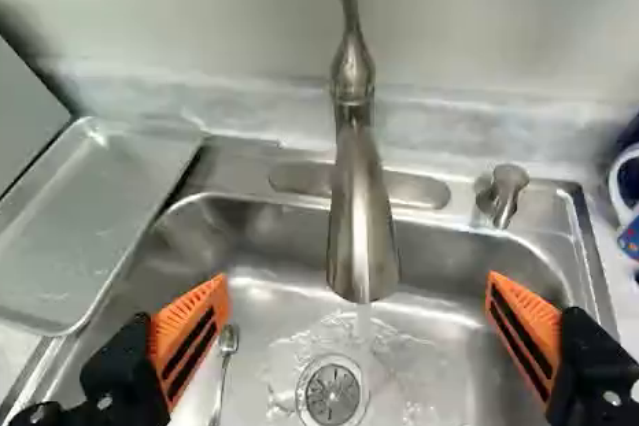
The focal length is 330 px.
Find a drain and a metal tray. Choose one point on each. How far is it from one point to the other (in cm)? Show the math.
Drain: at (332, 402), depth ≈ 49.7 cm
Metal tray: at (36, 267), depth ≈ 40.2 cm
Offset in the image plane ≈ 43.0 cm
Depth offset = 49.7 - 40.2 = 9.5 cm
Straight-line distance = sqrt(offset in the image plane^2 + depth offset^2) = sqrt(43.0^2 + 9.5^2) = 44.0 cm
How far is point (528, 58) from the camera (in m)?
0.38
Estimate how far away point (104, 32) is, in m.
0.45
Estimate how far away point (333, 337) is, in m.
0.54
